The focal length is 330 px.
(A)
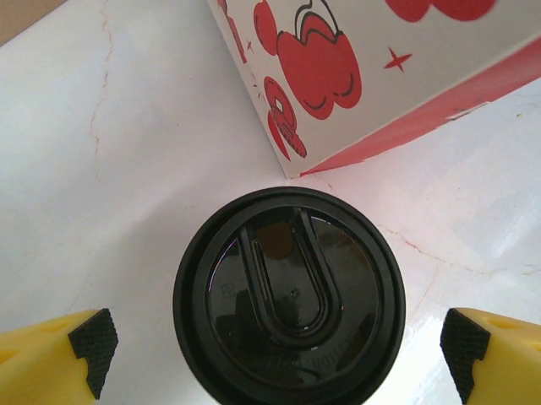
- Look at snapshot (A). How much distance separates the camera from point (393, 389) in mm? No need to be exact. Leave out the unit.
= 216
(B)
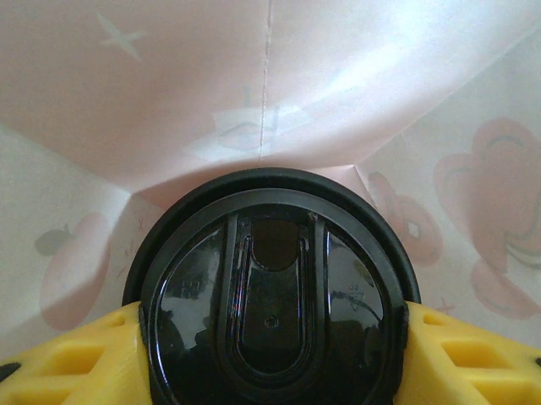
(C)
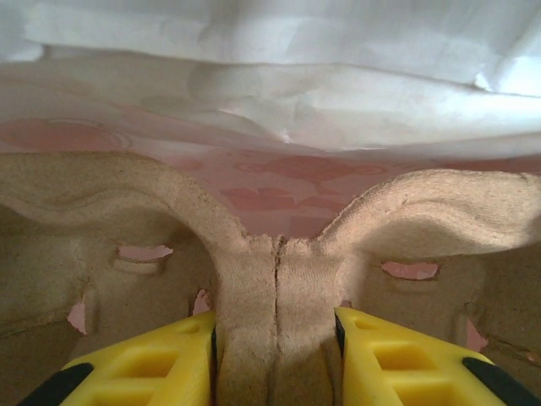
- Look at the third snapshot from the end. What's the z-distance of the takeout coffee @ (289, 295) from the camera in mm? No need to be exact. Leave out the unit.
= 119
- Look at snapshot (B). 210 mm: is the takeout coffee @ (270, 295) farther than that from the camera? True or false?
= false
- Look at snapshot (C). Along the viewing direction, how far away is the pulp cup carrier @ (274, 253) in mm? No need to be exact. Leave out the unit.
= 76
